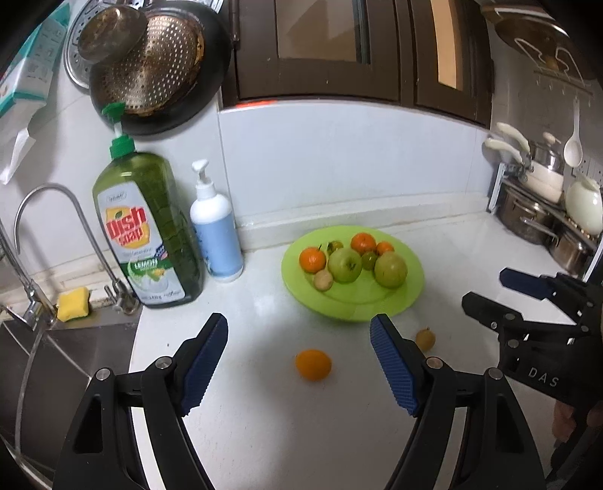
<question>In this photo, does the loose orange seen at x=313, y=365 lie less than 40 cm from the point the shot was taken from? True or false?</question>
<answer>True.</answer>
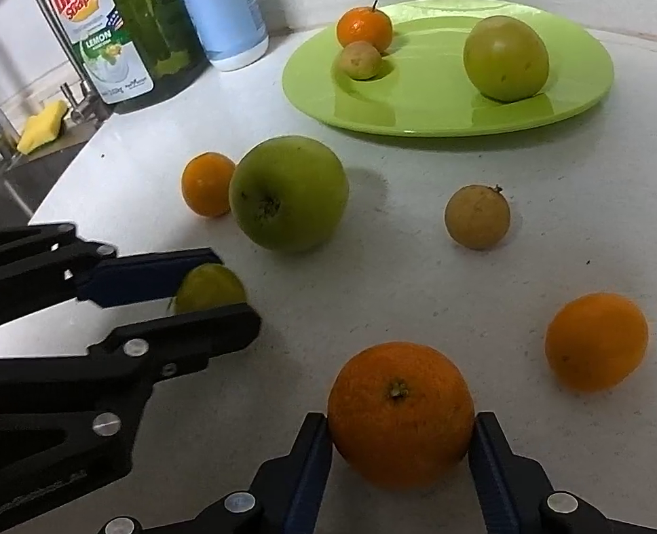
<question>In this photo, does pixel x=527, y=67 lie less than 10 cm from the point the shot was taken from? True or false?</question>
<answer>False.</answer>
